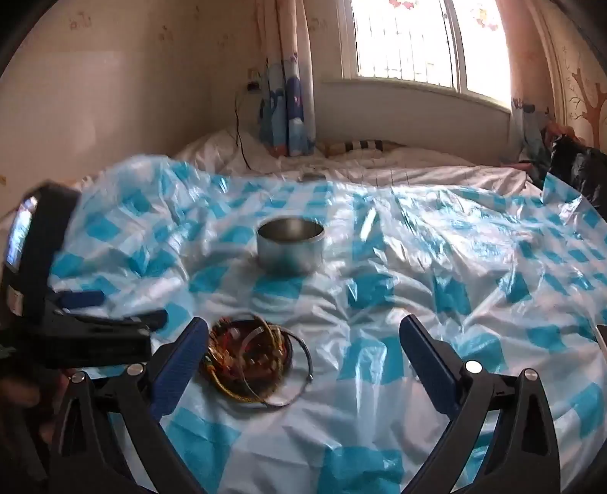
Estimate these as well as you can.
Along the viewing direction, how far away is the point at column 399, row 207 (centimeters)? Round it.
Around 50 cm

the camera and the point at column 191, row 302 less than 10 cm apart? Yes or no?
No

How far apart, point to point, are the point at column 191, row 302 and the point at column 469, row 297 (centimeters)? Round it.
Around 36 cm

Depth reading at the point at column 286, row 396 (centimeters)? Round it.
Around 15 cm

The point at column 391, row 355 and the point at column 469, row 297: which is further from the camera?
The point at column 469, row 297

Does the point at column 407, row 272 sit beyond the 20 cm mark from the camera? Yes or no?
Yes

